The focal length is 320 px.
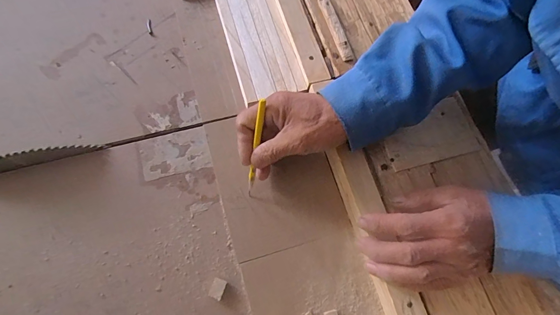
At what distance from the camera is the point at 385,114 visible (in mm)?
325

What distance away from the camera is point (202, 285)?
0.357 metres

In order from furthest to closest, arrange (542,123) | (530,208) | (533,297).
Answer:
1. (542,123)
2. (533,297)
3. (530,208)

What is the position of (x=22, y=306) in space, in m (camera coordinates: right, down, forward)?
(-0.267, 0.154, 0.333)

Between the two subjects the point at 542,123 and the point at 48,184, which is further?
the point at 542,123

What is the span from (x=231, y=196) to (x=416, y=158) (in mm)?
229

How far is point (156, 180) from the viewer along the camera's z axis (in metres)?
0.388

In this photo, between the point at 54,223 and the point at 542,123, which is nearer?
the point at 54,223

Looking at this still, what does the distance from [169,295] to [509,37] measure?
17.51 inches

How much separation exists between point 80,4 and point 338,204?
446 mm

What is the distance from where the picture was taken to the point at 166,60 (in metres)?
0.443

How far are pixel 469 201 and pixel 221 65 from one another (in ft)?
1.126

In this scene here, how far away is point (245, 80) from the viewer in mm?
412

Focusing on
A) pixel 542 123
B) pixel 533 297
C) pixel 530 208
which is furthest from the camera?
pixel 542 123

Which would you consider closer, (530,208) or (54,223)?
(530,208)

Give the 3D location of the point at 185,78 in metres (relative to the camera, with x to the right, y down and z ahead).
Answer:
(-0.129, -0.107, 0.437)

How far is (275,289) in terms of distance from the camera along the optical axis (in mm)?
360

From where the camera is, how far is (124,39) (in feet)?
1.452

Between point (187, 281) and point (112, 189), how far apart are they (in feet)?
0.457

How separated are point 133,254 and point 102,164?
0.115 meters

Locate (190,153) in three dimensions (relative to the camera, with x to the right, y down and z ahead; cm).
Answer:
(-11.2, -0.5, 40.4)

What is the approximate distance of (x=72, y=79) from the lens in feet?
1.371

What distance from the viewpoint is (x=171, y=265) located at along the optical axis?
36.0cm
